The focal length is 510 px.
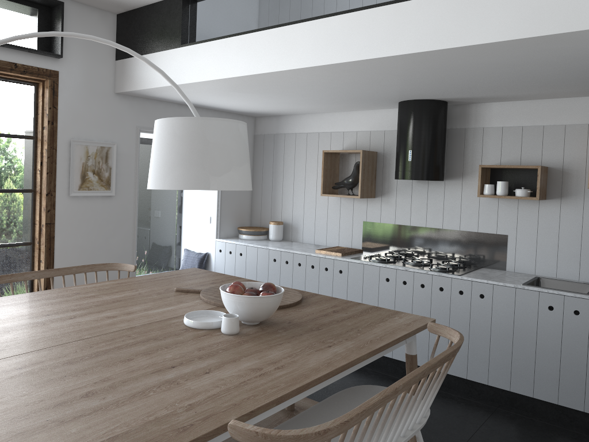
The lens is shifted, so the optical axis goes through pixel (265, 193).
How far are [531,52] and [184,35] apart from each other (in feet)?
8.11

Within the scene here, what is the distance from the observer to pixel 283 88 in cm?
397

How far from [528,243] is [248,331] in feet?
9.33

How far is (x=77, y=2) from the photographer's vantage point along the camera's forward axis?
4226 mm

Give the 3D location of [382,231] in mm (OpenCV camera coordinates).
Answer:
(1136, 362, 4928)

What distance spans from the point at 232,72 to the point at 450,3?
1542 millimetres

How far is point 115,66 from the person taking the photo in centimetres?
452

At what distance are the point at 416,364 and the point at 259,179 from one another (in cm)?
359

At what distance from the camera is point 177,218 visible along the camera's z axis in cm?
593

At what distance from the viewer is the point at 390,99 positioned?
434 cm

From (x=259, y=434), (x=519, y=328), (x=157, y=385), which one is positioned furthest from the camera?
(x=519, y=328)

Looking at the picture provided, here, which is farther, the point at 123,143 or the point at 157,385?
the point at 123,143

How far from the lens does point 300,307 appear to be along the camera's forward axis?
279 cm

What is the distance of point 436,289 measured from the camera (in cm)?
400

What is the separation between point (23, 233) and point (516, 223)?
4016 millimetres

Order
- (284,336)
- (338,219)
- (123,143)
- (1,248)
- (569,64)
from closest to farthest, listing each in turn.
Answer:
(284,336) → (569,64) → (1,248) → (123,143) → (338,219)

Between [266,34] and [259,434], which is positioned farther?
[266,34]

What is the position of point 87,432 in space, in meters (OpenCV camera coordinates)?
(-0.48, 0.65, 1.38)

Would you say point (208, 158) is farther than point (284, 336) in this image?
No

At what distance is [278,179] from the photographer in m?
5.76

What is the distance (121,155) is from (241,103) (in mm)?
1224

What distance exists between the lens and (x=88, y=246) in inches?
174

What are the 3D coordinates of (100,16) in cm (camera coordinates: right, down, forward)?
(-143, -153, 439)
